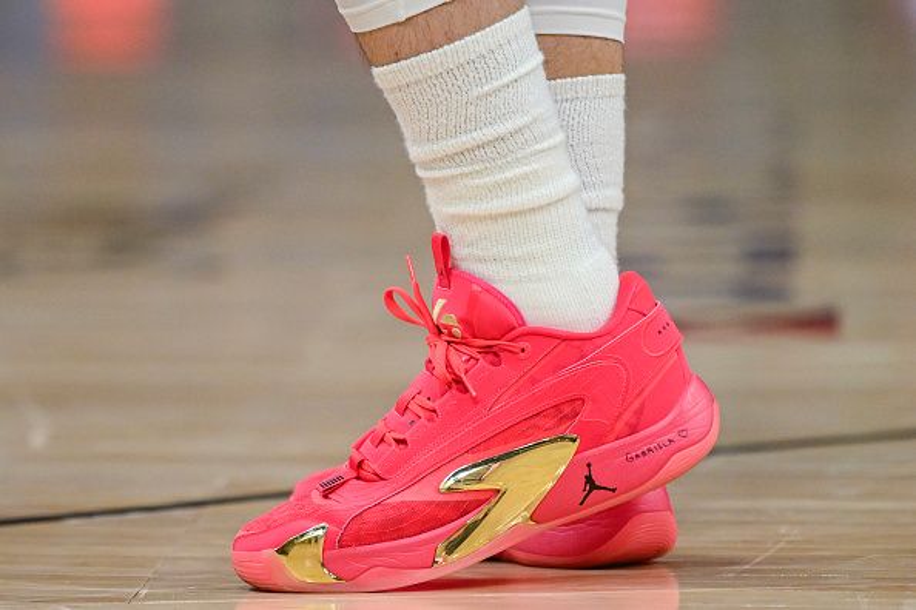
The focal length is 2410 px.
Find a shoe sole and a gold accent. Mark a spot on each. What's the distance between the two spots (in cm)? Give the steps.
Shoe sole: at (548, 510), depth: about 153.7 cm
Gold accent: at (512, 492), depth: about 152.8 cm
Gap in the image plane: about 2.6 cm
Depth gap = 153.7 - 152.8 = 0.9 cm
Straight-line distance = sqrt(gap in the image plane^2 + depth gap^2) = sqrt(2.6^2 + 0.9^2) = 2.8 cm
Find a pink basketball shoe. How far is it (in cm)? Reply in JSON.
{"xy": [488, 442], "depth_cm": 152.6}
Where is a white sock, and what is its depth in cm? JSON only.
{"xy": [503, 173], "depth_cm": 149.6}
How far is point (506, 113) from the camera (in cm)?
148.6
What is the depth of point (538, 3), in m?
1.589
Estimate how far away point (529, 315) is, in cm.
152.7
